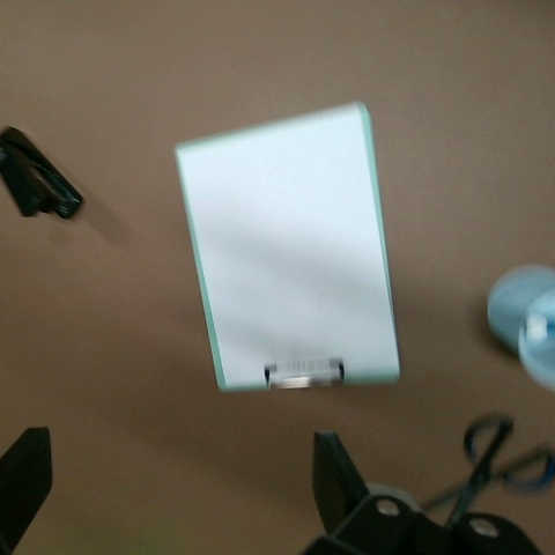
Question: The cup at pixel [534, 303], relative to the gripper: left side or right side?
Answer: Right.

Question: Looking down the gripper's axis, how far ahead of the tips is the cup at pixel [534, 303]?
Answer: Approximately 22.8 centimeters.

